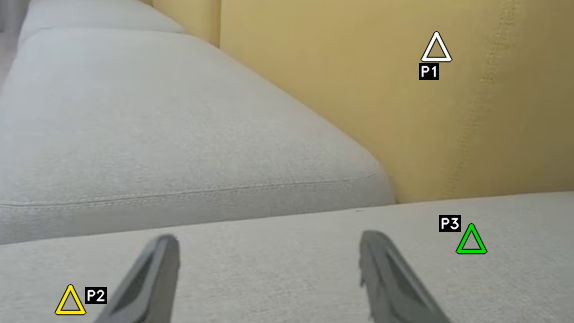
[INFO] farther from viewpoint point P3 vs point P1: point P1
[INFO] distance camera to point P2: 27.7 centimeters
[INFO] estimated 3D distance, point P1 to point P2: 56.0 centimeters
